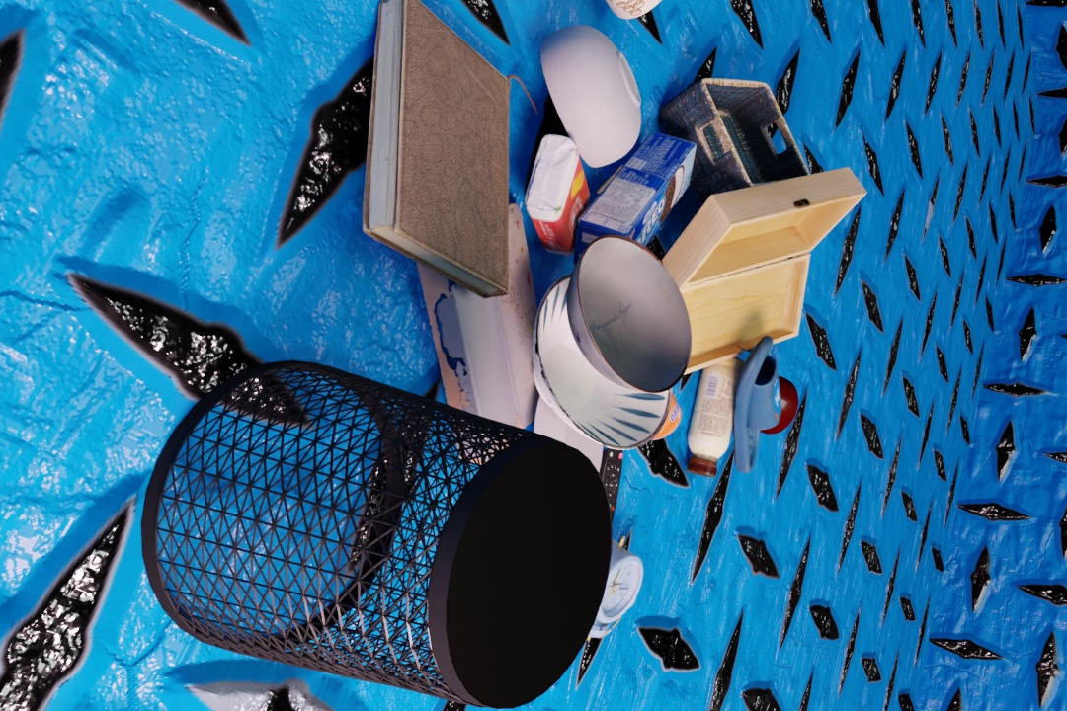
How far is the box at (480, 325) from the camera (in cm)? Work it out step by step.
Endpoints: (512, 204), (526, 426)
True size ≈ 20.6 cm
Size in pixels = √((526 − 512)² + (426 − 204)²) = 222 px
Focal length ≈ 910 px
Depth = focal length × true size / size in pixels = 910 × 20.6 / 222 = 84.4 cm
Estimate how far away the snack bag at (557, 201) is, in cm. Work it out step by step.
Endpoints: (572, 140), (544, 247)
True size ≈ 10.6 cm
Size in pixels = √((572 − 544)² + (247 − 140)²) = 111 px
Depth = focal length × true size / size in pixels = 910 × 10.6 / 111 = 86.9 cm
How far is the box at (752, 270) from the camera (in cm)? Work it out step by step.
Endpoints: (675, 241), (858, 202)
True size ≈ 23.4 cm
Size in pixels = √((858 − 675)² + (241 − 202)²) = 187 px
Depth = focal length × true size / size in pixels = 910 × 23.4 / 187 = 113.9 cm
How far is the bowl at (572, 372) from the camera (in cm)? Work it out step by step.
Endpoints: (538, 310), (651, 440)
True size ≈ 16.8 cm
Size in pixels = √((651 − 538)² + (440 − 310)²) = 172 px
Depth = focal length × true size / size in pixels = 910 × 16.8 / 172 = 88.9 cm
